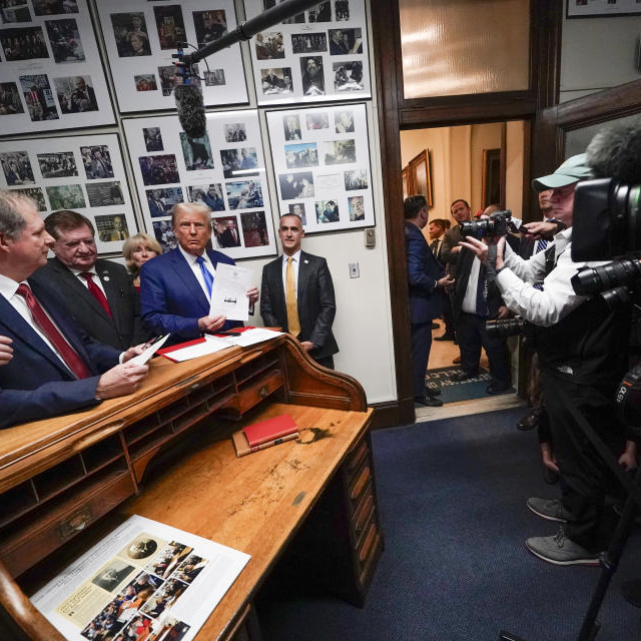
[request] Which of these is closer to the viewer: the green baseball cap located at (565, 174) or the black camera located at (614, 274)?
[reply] black camera
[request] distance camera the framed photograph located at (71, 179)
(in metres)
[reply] 2.10
